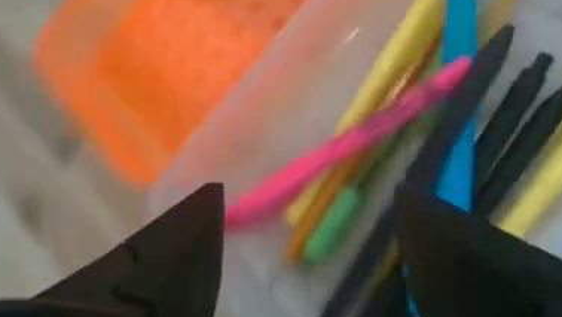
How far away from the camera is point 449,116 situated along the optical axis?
190 mm

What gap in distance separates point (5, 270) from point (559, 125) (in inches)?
12.05

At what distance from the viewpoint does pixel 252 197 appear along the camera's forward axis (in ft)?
0.737

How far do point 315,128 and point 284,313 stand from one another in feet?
0.283

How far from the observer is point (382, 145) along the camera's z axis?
21.4cm

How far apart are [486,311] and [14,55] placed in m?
0.350

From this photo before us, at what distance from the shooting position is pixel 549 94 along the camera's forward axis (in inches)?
7.92

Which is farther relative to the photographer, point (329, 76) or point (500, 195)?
point (329, 76)

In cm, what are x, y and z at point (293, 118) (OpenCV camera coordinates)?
(0.6, -2.0, 24.0)

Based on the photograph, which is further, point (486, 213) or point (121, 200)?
point (121, 200)

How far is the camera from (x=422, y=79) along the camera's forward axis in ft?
0.702

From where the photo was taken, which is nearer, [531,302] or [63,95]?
[531,302]

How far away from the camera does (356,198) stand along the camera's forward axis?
0.211m

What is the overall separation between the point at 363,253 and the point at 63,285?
6.28 inches

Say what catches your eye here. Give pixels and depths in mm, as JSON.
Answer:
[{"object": "pink pen", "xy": [360, 139], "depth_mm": 209}]

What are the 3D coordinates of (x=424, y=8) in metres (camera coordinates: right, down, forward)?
(0.064, -0.067, 0.213)

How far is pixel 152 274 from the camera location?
66 mm

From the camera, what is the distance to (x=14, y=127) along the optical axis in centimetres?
31.7
